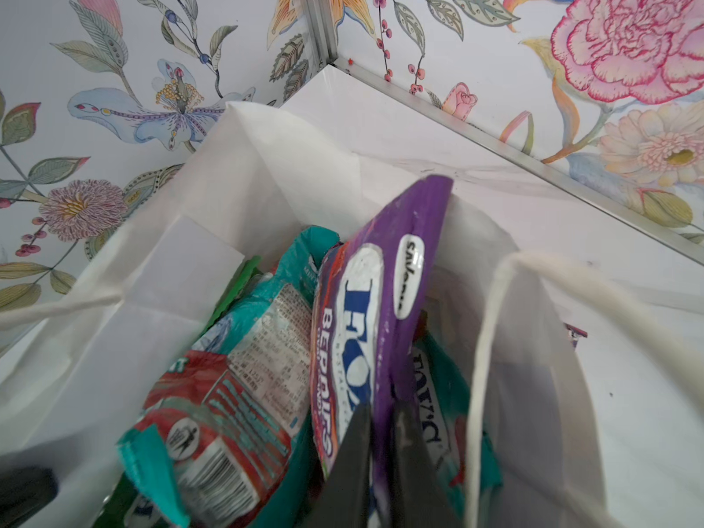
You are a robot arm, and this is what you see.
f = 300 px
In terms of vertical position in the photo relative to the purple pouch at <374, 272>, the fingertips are further down.
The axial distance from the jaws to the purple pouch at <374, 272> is 0.02 meters.
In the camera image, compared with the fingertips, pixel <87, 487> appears lower.
